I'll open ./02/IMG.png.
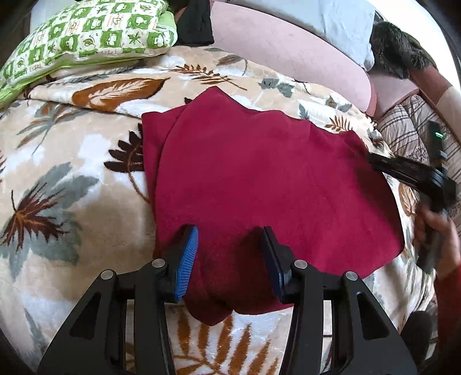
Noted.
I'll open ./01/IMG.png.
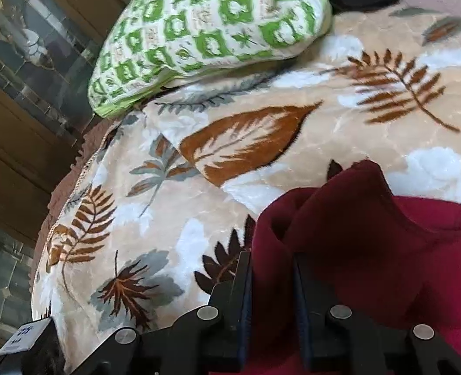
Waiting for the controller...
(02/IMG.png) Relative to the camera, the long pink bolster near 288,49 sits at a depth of 35 centimeters.
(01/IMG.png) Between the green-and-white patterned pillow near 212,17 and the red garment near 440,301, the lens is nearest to the red garment.
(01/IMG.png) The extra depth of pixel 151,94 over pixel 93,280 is 16 centimeters.
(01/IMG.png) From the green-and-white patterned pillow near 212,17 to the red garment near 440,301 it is 34 centimeters.
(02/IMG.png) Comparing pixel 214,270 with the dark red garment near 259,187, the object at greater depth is the dark red garment near 259,187.
